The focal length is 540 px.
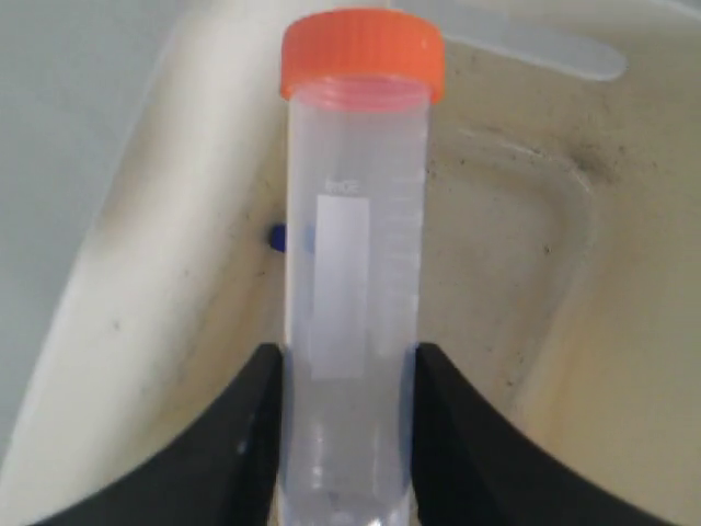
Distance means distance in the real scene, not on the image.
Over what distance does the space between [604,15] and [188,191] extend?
0.447ft

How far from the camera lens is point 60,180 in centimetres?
32.1

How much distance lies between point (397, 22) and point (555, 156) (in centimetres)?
18.8

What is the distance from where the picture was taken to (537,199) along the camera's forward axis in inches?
10.32

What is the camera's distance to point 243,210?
0.233 m

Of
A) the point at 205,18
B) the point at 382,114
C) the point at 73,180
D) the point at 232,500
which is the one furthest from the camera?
the point at 73,180

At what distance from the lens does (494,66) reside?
7.61 inches

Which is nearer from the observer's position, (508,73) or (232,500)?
(232,500)

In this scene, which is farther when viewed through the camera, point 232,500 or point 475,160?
point 475,160

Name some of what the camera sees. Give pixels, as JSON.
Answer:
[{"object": "clear capped tube", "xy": [356, 274]}]

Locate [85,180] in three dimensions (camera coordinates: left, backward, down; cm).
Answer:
(15.4, -31.8, -3.5)

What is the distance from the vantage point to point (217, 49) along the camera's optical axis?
16.4 centimetres

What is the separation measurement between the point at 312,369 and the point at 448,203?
186mm

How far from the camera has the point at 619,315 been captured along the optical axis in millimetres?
239

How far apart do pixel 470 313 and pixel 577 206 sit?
72 mm

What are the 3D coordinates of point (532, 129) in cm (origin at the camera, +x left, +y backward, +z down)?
(-8.4, -24.7, -5.0)

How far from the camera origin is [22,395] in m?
0.327

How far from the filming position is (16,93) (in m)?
0.329
